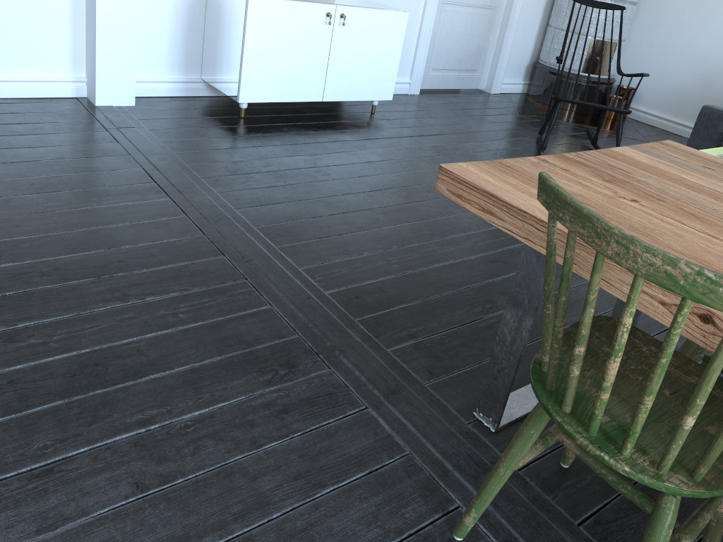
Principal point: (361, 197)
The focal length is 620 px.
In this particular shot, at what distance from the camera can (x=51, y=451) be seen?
135 centimetres

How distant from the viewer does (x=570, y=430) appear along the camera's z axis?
1.04m

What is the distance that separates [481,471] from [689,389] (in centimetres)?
54

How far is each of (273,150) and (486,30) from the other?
3.00 m

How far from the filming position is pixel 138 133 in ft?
10.7

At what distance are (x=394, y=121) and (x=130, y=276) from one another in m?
2.64

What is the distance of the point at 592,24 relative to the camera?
5.48m

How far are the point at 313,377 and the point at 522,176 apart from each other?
0.82 metres

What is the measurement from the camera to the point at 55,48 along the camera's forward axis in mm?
3498

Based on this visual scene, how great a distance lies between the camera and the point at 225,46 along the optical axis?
375 cm

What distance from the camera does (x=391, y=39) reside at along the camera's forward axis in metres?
4.20

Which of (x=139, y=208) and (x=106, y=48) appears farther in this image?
(x=106, y=48)

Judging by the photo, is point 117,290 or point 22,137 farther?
point 22,137

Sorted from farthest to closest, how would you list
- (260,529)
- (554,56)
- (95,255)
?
(554,56)
(95,255)
(260,529)

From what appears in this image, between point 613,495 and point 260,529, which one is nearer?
point 260,529

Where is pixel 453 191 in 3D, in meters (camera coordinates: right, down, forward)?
(0.19, -0.01, 1.31)

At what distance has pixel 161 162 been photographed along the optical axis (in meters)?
2.95

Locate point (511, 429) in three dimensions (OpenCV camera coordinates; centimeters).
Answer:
(40, 62, 167)

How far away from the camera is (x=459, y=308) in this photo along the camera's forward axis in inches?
86.6

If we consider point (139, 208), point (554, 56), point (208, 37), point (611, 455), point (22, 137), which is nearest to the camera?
point (611, 455)

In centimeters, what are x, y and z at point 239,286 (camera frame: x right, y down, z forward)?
(-41, 30, 209)

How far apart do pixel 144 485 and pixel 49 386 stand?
40 centimetres

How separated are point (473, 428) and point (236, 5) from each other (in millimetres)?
2791
